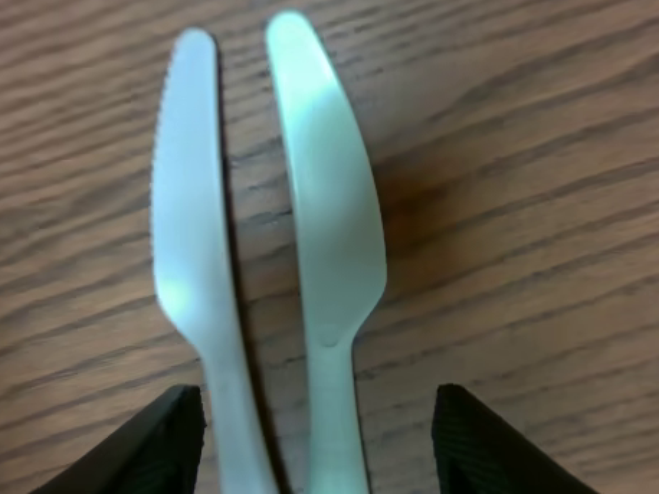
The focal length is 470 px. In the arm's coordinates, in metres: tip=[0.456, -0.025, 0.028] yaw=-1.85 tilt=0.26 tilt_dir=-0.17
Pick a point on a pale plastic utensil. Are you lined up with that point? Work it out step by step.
Pale plastic utensil: at (335, 203)
Spot straight below the gripper: (314, 343)
Error right in the image ≈ 0.006 m
Error up in the image ≈ 0.038 m
Image right, in the arm's axes = (cos(yaw), sin(yaw)) = (cos(-1.85), sin(-1.85)) = (-0.276, -0.961)
Image up, in the arm's axes = (-sin(yaw), cos(yaw)) = (0.961, -0.276)
Move = error right × image right + error up × image up = 0.006 × (-0.276, -0.961) + 0.038 × (0.961, -0.276) = (0.035, -0.016) m
Goal = tip + move = (0.456, -0.025) + (0.035, -0.016) = (0.491, -0.041) m
Length of the move = √(0.035² + (-0.016)²) = 0.038 m
Lined up (within 0.02 m)? 0.038 ≥ 0.02, so no
